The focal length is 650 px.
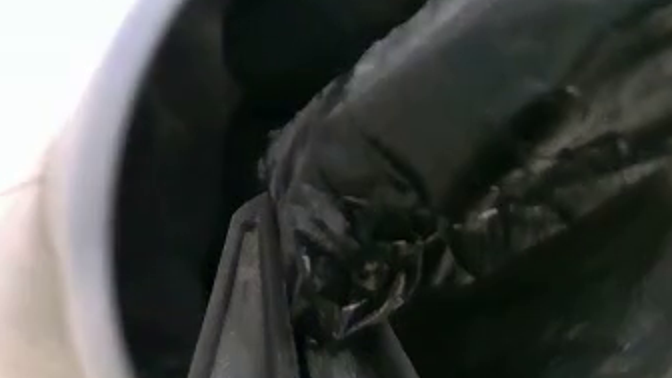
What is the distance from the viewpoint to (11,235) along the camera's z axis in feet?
1.174

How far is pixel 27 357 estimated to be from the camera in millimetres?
366

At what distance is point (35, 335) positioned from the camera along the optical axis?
1.208 ft

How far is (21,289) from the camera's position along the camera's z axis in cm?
36.2

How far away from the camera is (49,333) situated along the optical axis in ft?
1.225
